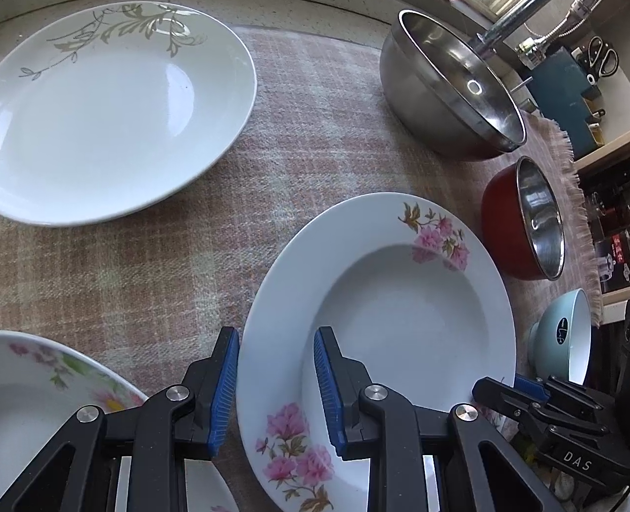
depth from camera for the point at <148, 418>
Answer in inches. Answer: Close to 2.4 in.
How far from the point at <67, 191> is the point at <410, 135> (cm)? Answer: ~24.9 cm
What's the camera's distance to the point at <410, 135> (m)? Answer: Maybe 0.234 m.
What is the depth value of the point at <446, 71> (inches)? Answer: Close to 8.8 in.
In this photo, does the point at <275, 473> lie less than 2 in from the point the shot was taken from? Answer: no
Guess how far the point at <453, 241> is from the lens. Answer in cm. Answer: 18.7 cm or so.
